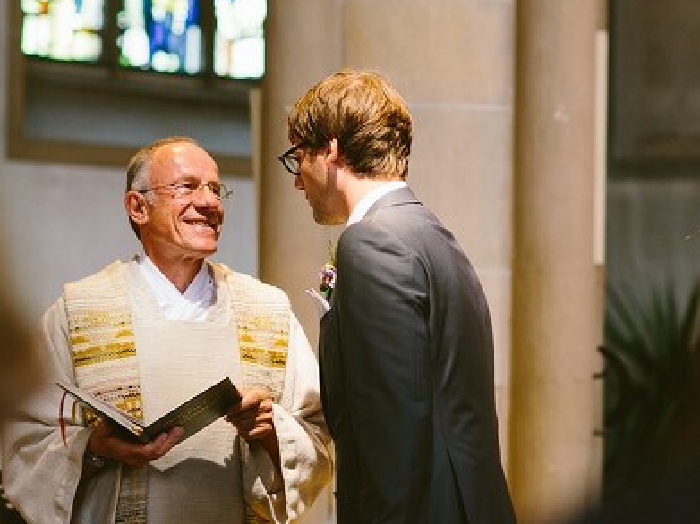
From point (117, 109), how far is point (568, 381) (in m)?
6.29

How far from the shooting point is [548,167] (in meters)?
7.64

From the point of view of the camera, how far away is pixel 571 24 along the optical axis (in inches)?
304

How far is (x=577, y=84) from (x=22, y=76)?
224 inches

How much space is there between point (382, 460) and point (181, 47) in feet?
33.4

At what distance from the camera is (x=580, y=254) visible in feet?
25.4

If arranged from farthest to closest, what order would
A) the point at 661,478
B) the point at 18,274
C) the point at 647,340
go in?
the point at 647,340 > the point at 18,274 > the point at 661,478

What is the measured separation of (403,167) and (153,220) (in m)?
0.94

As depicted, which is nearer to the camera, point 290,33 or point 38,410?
point 38,410

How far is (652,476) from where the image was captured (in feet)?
4.14

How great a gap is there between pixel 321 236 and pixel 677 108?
21.4 feet

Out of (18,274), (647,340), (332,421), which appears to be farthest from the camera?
(647,340)

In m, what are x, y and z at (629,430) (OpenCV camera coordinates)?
(1.37, 0.83, 10.30)

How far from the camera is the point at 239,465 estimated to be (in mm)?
5278

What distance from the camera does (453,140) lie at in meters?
6.75

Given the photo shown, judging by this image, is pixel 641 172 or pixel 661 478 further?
pixel 641 172

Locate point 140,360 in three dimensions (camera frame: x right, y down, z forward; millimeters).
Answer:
(-540, 254, 5378)

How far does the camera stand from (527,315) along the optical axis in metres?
7.81

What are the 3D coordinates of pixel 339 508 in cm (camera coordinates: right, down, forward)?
(-2, 52, 443)

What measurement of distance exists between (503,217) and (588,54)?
119 cm

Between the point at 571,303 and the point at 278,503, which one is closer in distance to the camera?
the point at 278,503

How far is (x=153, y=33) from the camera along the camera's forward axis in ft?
46.4

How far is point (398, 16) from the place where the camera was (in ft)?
22.1
